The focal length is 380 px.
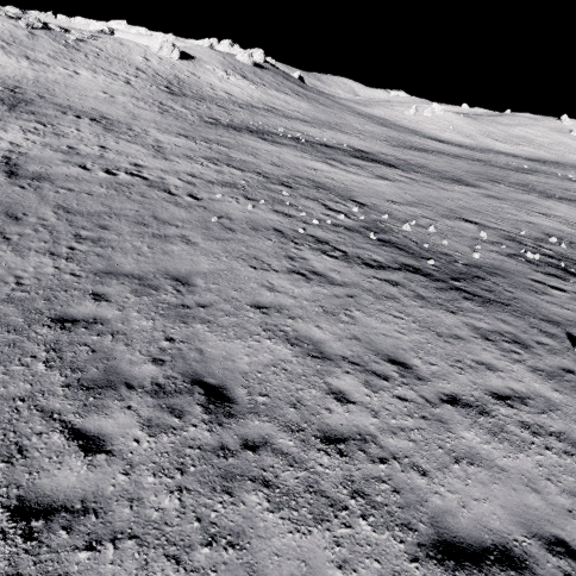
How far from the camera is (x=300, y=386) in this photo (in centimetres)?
733

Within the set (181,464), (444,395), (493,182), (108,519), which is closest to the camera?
(108,519)

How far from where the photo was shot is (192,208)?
14.9 metres

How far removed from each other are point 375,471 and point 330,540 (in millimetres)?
1364

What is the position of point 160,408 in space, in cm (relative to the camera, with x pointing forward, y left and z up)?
(635, 207, -197)

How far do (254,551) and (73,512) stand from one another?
2242 millimetres

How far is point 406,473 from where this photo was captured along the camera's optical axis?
19.6 ft

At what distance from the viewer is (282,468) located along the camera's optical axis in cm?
571

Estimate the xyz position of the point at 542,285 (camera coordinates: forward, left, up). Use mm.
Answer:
(14118, -9820, 118)

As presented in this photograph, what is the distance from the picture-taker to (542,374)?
886 cm

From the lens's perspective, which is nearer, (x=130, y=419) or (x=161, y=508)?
(x=161, y=508)

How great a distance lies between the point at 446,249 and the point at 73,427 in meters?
14.7

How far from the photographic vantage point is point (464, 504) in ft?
18.5

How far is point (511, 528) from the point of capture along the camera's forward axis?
5376mm

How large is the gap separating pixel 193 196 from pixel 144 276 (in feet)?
23.1

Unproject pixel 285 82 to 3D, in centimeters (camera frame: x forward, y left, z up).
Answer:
(7410, 40, 3980)

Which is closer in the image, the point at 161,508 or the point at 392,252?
the point at 161,508

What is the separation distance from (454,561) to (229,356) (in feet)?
16.3

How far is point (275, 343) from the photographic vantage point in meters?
8.38

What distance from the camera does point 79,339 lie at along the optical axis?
754 cm

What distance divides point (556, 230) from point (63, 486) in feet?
89.8

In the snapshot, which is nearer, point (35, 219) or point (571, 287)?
point (35, 219)

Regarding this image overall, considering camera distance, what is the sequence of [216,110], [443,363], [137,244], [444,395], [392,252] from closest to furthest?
[444,395], [443,363], [137,244], [392,252], [216,110]
